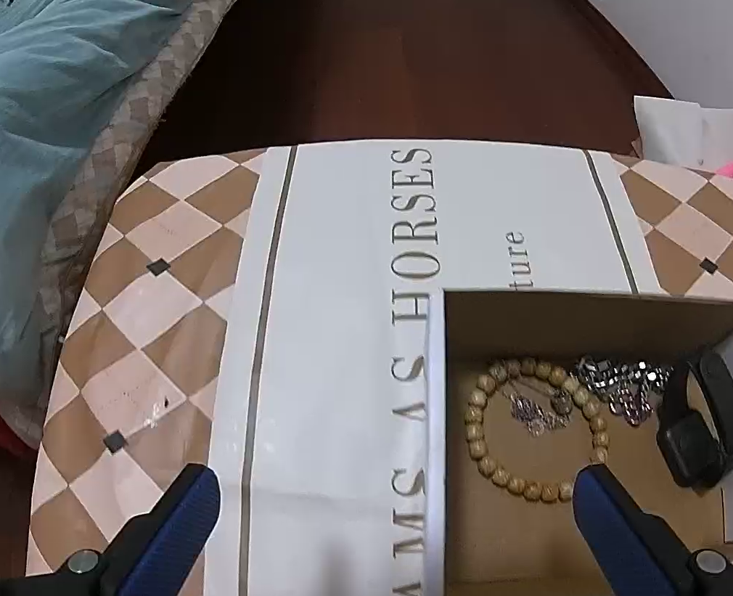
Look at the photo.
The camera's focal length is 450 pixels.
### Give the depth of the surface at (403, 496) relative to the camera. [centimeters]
19.7 cm

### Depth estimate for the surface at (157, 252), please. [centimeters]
28.5 cm

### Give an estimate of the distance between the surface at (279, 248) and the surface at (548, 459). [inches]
7.8 in

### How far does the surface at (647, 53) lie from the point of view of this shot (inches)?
39.6 in

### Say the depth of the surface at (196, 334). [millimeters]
250 mm

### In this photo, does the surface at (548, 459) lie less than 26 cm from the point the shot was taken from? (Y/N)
Y

